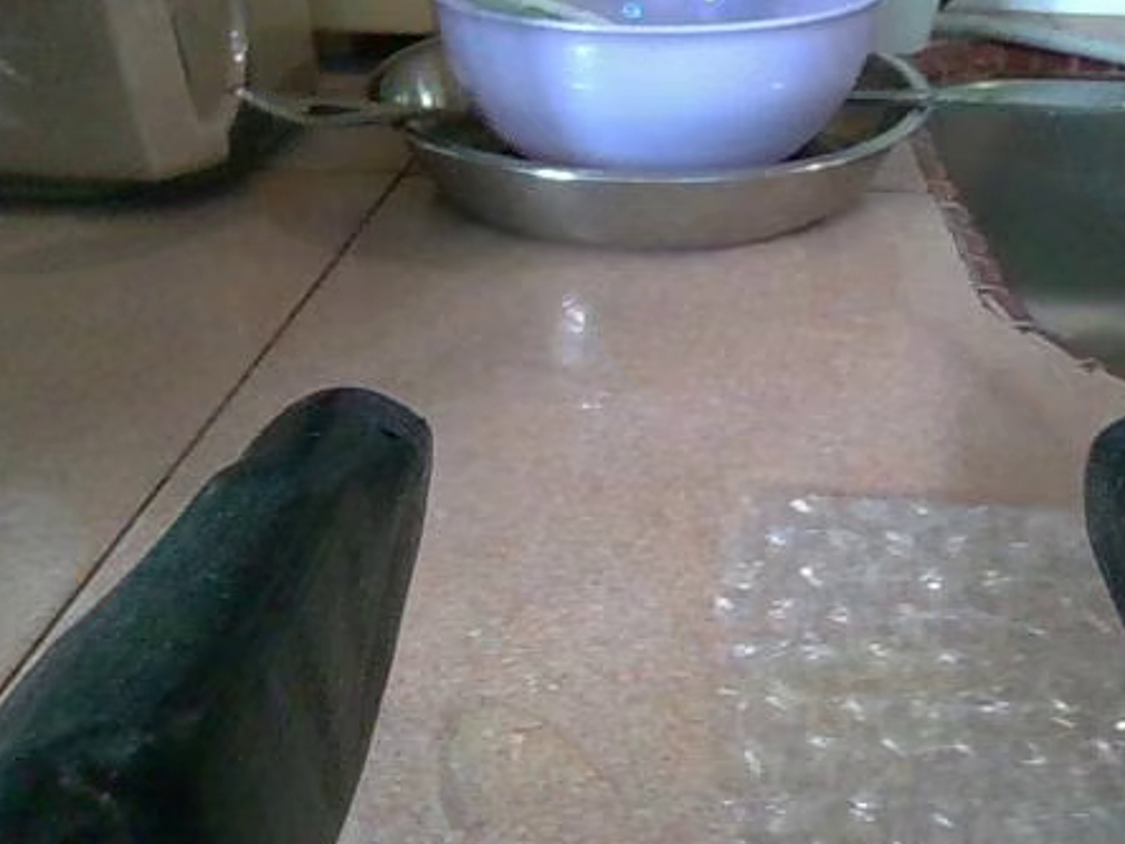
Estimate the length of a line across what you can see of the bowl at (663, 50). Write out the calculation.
True size ≈ 12.2 cm
Edge pixels: (447, 50), (867, 50)
Apparent size = 867 - 447 = 420 px
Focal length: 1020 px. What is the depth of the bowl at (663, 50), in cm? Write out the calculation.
Distance = focal length · true size / apparent size = 1020 · 12.2 / 420 = 29.6 cm
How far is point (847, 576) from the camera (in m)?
0.189
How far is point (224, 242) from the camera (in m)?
0.307
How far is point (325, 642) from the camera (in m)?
0.074
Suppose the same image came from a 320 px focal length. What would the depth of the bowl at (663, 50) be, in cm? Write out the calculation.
Distance = focal length · true size / apparent size = 320 · 12.2 / 420 = 9.3 cm
